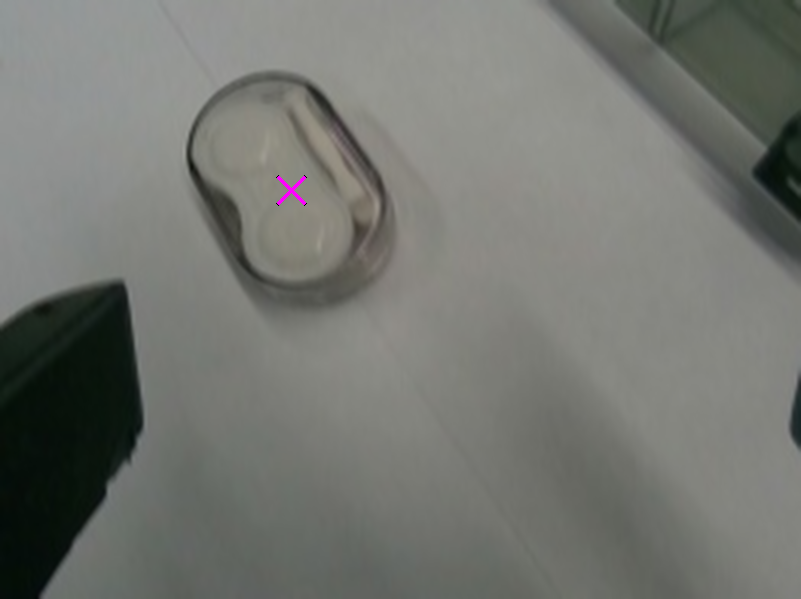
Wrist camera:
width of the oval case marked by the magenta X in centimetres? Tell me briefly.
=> Around 4.2 cm, I'd say.
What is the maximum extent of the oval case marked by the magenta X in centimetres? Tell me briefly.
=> About 6.4 cm, I think.
